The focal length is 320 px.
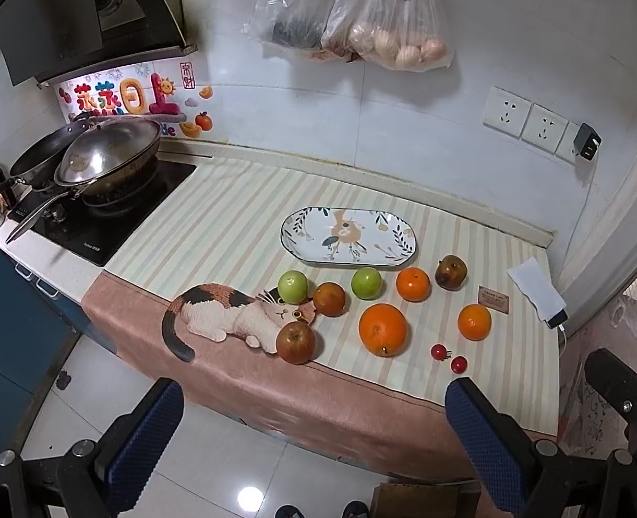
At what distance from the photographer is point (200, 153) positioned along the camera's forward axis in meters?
0.897

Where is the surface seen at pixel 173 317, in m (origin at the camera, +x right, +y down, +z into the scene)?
(-0.265, 0.104, 0.538)

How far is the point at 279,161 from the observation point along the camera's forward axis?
834 mm

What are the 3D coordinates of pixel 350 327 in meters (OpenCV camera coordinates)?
(0.055, 0.116, 0.539)

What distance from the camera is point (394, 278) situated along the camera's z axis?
61.2 cm

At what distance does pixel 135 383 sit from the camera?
3.841ft

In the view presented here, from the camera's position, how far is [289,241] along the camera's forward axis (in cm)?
64.5

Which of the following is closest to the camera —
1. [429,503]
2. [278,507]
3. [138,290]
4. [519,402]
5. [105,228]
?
[519,402]

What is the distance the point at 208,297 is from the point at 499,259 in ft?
2.088

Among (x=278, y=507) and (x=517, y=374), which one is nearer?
(x=517, y=374)

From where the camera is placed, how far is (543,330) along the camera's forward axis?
53.8 cm

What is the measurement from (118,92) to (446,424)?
4.107 ft

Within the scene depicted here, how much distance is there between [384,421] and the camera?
1.415 feet

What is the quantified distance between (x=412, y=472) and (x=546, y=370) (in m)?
0.329

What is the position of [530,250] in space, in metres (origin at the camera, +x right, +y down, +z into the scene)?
(0.536, -0.031, 0.685)

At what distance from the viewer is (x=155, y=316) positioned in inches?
21.19

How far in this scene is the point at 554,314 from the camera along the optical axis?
0.548m

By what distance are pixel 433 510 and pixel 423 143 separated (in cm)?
106.3

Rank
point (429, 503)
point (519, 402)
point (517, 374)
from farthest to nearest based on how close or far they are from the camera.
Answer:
1. point (429, 503)
2. point (517, 374)
3. point (519, 402)

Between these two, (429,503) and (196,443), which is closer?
(429,503)

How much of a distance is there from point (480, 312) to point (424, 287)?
113 millimetres

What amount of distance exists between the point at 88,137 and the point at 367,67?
27.09 inches

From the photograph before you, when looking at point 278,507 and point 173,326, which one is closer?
point 173,326
